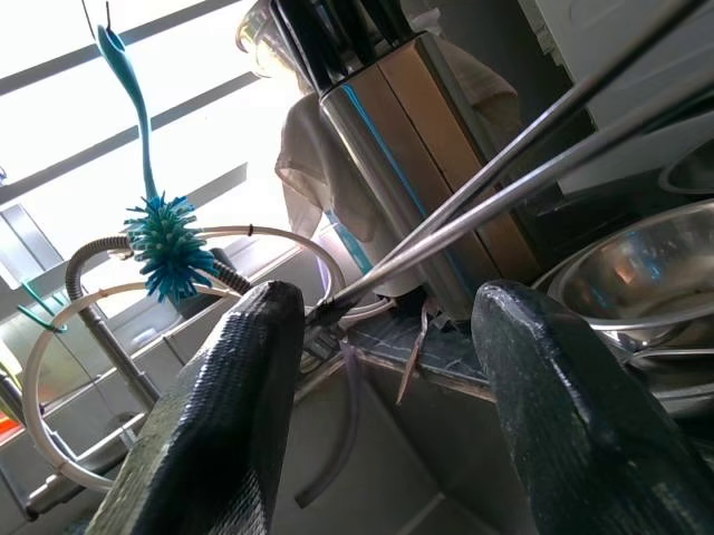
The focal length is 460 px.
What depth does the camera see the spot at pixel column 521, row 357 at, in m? 0.076 metres
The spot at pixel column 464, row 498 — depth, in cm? 48.8 centimetres
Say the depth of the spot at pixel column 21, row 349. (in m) 0.471 metres
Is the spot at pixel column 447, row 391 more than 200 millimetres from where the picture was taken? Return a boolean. true
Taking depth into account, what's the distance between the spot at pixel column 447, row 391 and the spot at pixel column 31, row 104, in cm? 55.6 centimetres
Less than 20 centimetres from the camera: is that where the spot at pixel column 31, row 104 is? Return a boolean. false
